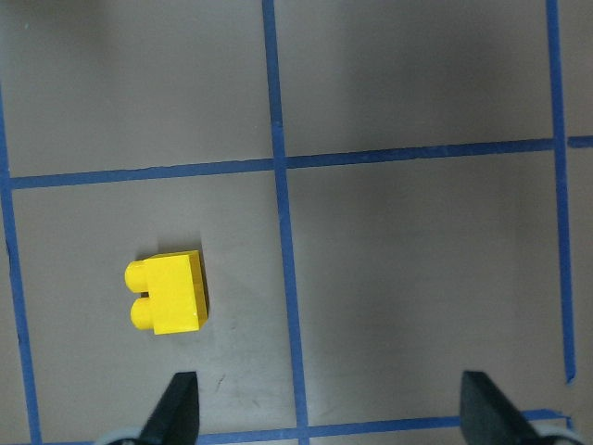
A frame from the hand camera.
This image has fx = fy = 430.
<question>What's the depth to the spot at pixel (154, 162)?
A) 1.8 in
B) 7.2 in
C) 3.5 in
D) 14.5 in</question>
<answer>D) 14.5 in</answer>
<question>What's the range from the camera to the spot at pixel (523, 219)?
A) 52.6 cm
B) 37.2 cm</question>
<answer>B) 37.2 cm</answer>
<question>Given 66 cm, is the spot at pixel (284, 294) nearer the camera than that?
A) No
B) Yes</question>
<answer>B) Yes</answer>
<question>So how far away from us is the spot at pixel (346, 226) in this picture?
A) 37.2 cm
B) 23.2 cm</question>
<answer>A) 37.2 cm</answer>
